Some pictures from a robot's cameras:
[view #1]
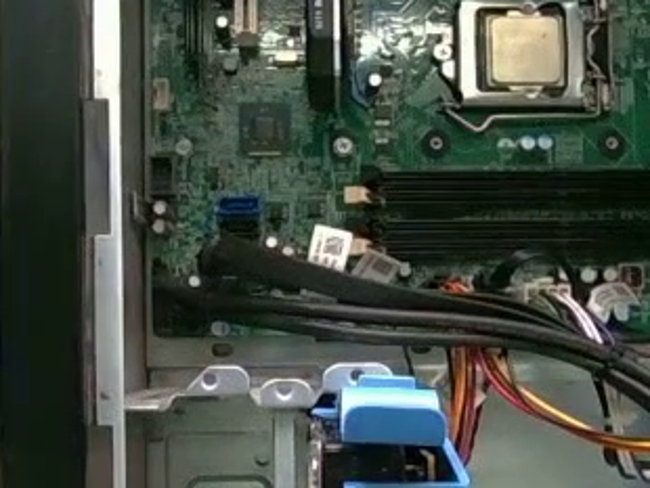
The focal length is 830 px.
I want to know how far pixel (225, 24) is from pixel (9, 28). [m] 0.164
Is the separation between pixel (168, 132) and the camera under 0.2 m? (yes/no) No
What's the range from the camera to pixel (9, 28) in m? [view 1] 0.194
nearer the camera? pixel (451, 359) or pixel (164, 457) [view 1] pixel (451, 359)
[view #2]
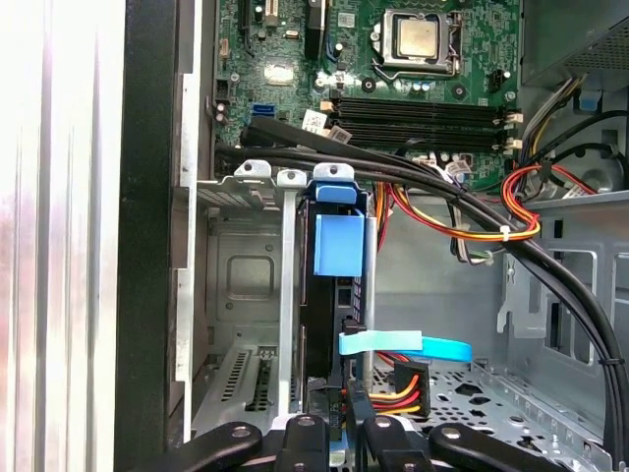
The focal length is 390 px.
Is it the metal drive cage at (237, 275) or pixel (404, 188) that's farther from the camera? metal drive cage at (237, 275)
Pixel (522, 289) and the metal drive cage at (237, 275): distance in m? 0.215
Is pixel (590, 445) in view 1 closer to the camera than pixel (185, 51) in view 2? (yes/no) No
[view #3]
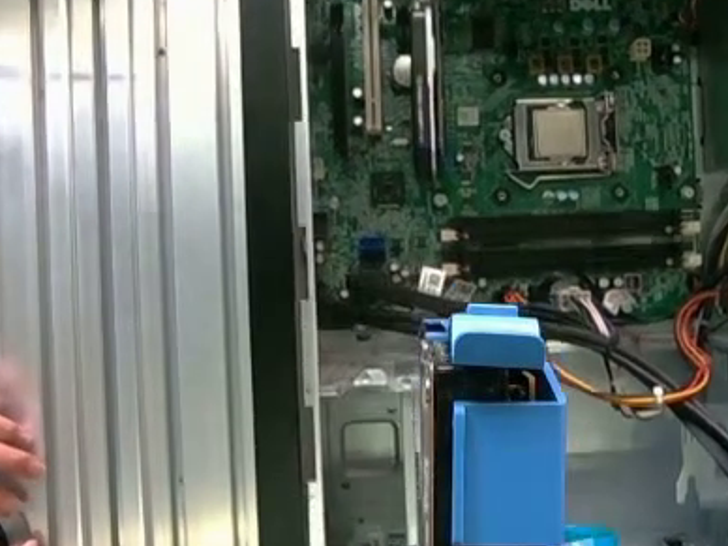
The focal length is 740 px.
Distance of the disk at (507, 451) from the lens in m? 0.127
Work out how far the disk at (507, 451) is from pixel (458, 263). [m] 0.331
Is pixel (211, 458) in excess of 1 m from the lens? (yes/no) No
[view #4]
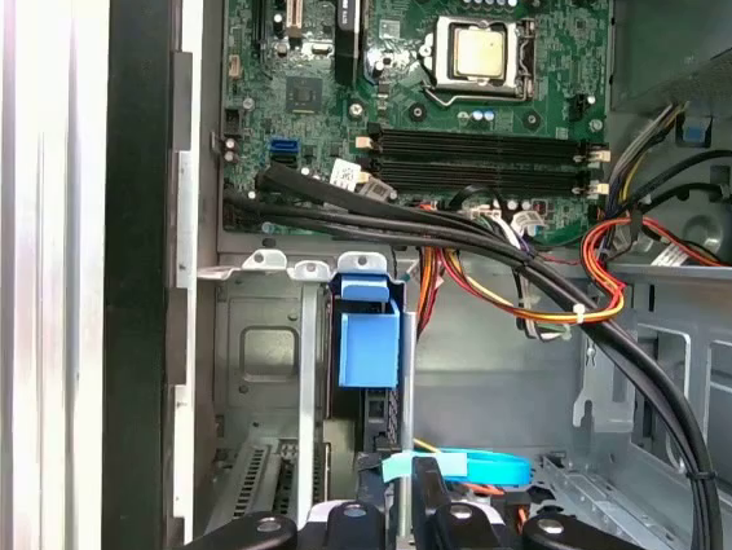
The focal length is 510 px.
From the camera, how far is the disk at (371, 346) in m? 0.182
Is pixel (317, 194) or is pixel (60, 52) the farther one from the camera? pixel (60, 52)
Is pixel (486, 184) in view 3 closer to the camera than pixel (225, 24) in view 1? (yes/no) No
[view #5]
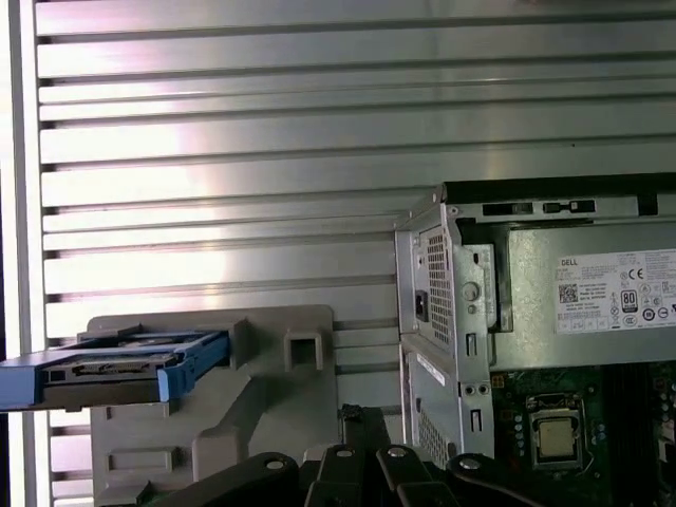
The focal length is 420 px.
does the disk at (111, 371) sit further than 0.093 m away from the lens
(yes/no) Yes
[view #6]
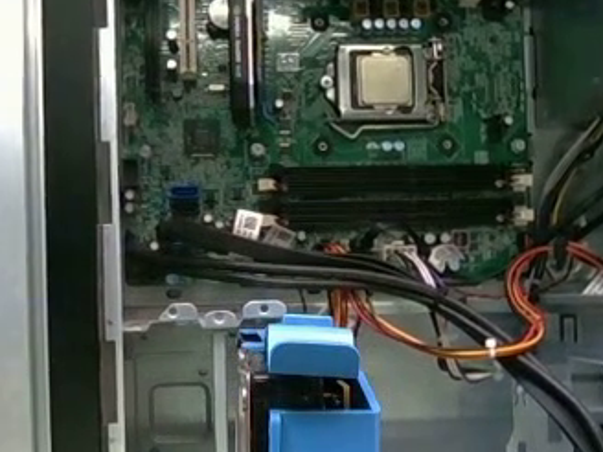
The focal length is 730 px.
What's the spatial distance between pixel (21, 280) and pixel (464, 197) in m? 0.270
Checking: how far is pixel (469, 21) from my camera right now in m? 0.456
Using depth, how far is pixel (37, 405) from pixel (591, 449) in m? 0.305
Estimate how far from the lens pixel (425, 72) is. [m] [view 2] 0.312
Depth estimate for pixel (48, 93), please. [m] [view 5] 0.381
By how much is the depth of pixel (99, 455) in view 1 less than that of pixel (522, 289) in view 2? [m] 0.090
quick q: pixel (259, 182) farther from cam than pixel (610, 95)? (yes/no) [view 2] No
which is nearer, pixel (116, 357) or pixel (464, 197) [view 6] pixel (116, 357)
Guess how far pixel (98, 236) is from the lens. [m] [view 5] 0.378
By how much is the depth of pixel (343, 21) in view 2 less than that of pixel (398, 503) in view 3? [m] 0.164
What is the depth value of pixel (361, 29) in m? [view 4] 0.254
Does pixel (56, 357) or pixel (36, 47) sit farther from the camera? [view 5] pixel (36, 47)
